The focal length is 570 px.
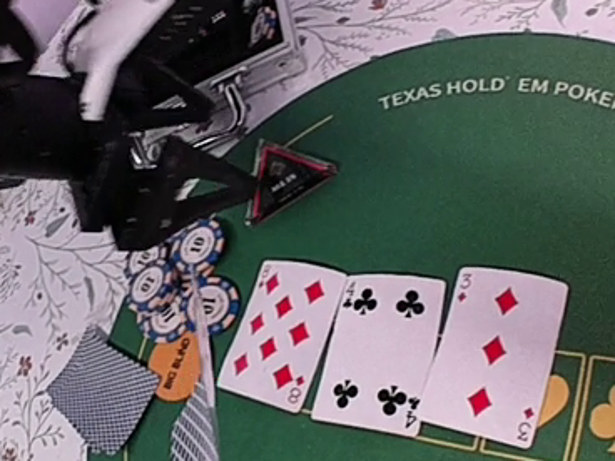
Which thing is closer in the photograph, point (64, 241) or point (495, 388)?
point (495, 388)

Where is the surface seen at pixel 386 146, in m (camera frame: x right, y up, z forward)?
(0.052, 0.054, 0.363)

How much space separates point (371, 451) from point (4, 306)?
370mm

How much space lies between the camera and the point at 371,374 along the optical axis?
0.947ft

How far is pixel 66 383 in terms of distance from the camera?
381 millimetres

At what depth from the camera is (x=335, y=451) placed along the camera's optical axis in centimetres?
28.1

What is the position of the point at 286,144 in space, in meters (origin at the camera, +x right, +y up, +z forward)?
(-0.014, 0.061, 0.403)

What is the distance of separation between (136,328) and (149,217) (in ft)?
0.433

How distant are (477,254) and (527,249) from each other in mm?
28

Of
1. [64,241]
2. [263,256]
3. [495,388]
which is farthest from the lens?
[64,241]

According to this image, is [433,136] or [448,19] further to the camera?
[448,19]

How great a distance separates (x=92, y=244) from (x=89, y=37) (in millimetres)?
230

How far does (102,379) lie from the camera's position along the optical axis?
36.9 cm

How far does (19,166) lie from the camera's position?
0.830ft

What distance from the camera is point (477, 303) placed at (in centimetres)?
28.4

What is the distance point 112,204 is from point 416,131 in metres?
0.194

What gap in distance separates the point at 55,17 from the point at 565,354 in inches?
31.64

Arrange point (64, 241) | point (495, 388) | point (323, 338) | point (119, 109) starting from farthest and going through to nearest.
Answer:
point (64, 241) → point (323, 338) → point (119, 109) → point (495, 388)

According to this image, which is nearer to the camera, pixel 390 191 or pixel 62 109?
pixel 62 109

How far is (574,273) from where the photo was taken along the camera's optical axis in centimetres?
27.4

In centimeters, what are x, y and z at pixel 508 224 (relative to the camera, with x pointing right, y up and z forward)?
(11.1, 0.4, 30.3)

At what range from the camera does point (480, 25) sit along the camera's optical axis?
1.255 feet

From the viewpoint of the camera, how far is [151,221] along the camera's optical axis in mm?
280
